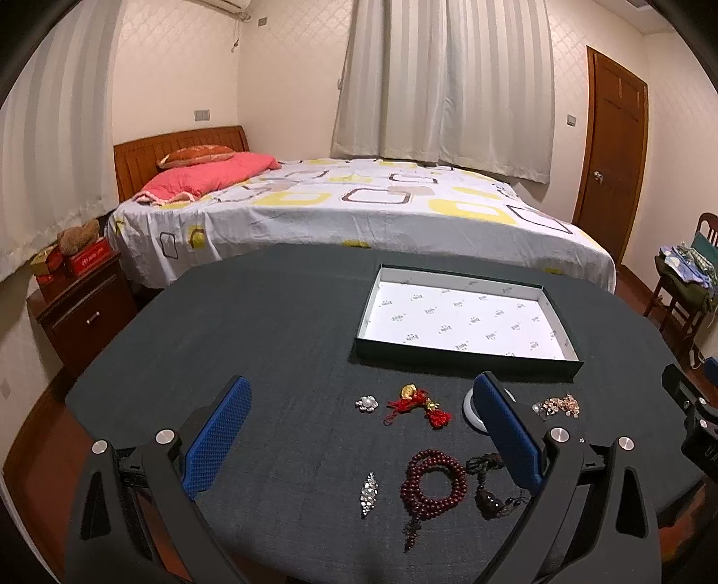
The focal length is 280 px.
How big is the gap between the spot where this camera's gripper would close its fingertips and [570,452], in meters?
0.099

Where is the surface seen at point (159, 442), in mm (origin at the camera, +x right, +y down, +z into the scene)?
(-59, 42, 56)

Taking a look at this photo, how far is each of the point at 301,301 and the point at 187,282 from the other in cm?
28.4

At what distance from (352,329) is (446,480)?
0.809 feet

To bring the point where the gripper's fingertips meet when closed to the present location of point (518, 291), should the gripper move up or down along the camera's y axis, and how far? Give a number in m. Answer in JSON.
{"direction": "up", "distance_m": 0.051}

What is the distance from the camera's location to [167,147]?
114.4 cm

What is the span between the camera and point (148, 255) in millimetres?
854

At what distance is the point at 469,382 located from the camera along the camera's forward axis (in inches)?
12.24

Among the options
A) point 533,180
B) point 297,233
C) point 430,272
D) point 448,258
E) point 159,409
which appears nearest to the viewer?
point 159,409

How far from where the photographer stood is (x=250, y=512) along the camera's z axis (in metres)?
0.174

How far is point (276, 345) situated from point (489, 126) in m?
1.996

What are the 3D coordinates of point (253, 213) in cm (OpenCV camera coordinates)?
(-32.5, -25.9, 75.1)

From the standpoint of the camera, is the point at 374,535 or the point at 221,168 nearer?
the point at 374,535

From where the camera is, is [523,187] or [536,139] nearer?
[536,139]

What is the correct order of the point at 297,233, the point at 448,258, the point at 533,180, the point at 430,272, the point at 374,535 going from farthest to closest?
the point at 533,180 → the point at 297,233 → the point at 448,258 → the point at 430,272 → the point at 374,535

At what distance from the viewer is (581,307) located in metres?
0.458

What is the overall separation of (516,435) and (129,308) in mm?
1365

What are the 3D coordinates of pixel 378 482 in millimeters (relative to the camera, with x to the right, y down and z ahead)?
(15, 167, 212)

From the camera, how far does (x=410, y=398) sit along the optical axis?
287mm

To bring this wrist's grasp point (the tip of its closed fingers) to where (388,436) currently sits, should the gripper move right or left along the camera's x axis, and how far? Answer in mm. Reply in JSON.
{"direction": "right", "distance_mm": 27}

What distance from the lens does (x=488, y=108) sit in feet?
4.695

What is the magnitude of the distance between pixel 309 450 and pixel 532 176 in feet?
7.262

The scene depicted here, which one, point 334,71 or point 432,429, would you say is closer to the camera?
point 432,429

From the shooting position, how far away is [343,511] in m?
0.186

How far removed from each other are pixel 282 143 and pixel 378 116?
0.809 m

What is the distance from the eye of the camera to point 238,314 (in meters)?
0.425

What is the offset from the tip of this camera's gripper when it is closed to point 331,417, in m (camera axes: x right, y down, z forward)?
(-0.032, 0.090, 0.143)
